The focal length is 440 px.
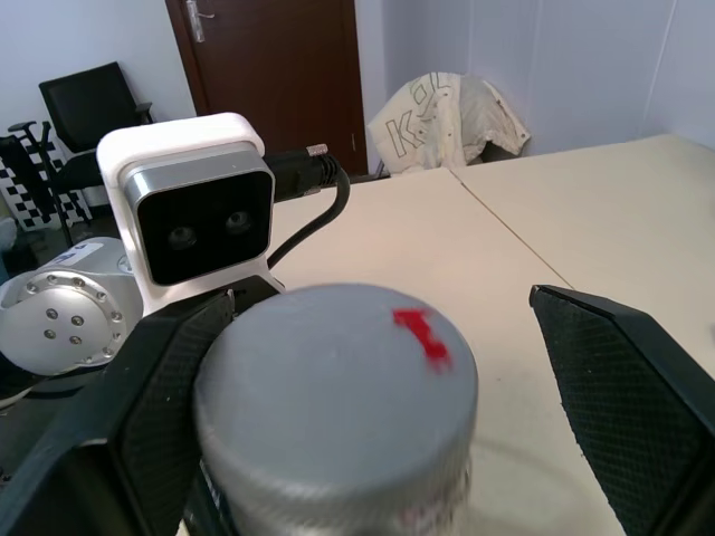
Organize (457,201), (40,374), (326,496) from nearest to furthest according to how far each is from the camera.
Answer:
(326,496), (40,374), (457,201)

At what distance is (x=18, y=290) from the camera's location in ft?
0.677

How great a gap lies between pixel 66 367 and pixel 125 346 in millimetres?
202

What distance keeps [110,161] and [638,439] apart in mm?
136

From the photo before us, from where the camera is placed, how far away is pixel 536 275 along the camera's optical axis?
0.443m

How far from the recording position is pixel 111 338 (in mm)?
219

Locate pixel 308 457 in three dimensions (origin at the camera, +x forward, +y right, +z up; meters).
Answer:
(0.065, -0.006, -0.028)

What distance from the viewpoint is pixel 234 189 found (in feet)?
0.427

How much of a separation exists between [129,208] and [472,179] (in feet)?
1.970

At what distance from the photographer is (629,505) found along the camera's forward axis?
6.8 cm

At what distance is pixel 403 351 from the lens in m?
0.080

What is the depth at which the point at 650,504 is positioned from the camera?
0.207 ft

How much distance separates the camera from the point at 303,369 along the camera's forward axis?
7.4 cm

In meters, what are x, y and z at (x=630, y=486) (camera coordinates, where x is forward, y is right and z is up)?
(0.067, 0.043, -0.034)

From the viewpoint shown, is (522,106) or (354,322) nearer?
(354,322)

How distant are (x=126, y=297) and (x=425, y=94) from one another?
4.409ft

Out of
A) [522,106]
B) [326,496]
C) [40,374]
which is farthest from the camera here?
[522,106]

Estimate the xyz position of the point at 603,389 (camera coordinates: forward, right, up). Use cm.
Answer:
(7.3, 4.2, -2.1)

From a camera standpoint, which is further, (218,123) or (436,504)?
(218,123)

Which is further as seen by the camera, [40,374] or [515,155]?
[515,155]

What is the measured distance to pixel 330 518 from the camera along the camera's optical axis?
62 millimetres

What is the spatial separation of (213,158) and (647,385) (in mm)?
116
